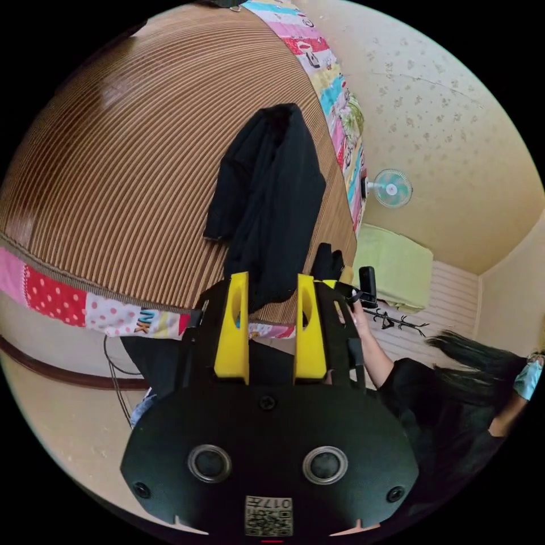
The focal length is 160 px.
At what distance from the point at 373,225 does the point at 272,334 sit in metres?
2.234

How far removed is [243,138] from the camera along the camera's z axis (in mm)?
204

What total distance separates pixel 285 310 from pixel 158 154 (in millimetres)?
481

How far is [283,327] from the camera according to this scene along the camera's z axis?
0.502 metres

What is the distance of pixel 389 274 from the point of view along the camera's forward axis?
1.802 meters

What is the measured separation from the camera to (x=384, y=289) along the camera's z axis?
1.804 m

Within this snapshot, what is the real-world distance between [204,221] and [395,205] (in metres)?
1.629

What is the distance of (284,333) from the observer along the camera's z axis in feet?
1.713

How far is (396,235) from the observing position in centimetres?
182.6

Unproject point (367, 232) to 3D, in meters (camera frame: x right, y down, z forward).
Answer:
(1.286, -0.626, 1.949)

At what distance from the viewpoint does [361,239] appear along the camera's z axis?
195.1 centimetres

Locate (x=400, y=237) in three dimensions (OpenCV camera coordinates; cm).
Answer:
(179.2, -57.7, 180.8)

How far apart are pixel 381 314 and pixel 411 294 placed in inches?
20.66

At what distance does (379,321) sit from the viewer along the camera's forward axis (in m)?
1.980

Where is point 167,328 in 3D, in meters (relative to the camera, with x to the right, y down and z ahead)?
(-0.181, 0.087, 0.228)

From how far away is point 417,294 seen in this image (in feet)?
5.486
